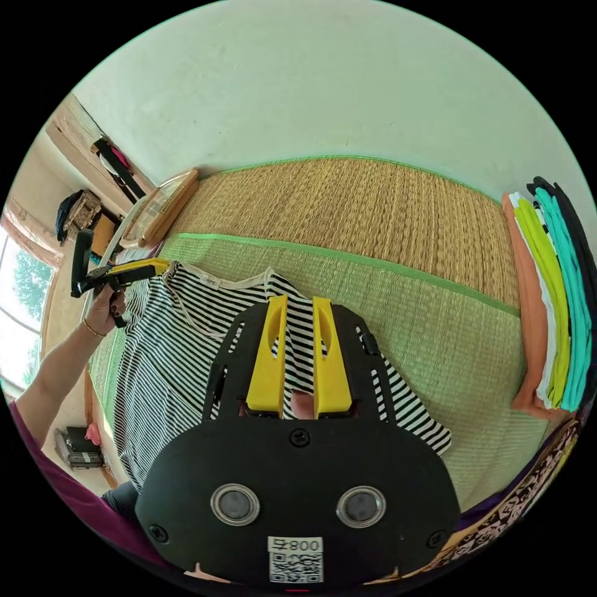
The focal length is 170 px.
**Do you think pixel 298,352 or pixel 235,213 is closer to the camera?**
It looks like pixel 298,352 is nearer.

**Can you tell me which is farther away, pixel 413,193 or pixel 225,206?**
Pixel 225,206 is the farther one.

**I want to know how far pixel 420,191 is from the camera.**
I'd estimate 0.235 meters.

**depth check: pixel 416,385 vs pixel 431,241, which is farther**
I think pixel 431,241.

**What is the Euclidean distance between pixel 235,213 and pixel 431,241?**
It's about 0.385 meters.

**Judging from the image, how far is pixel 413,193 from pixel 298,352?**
I'd say 0.333 meters.

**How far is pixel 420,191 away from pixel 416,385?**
Estimated: 0.324 meters.

